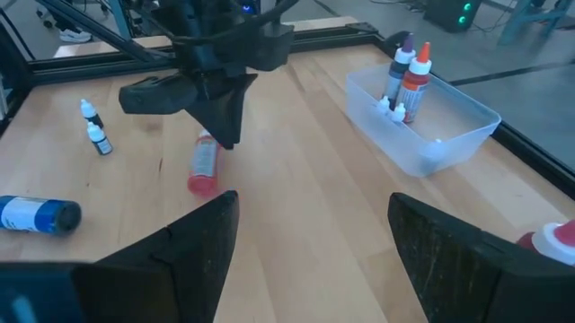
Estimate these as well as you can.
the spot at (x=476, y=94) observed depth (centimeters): 219
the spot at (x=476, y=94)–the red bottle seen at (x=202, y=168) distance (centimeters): 246
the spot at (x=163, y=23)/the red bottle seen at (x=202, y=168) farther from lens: red bottle seen at (x=202, y=168)
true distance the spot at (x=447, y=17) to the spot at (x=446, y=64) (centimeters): 86
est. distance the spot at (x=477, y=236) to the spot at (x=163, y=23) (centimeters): 28
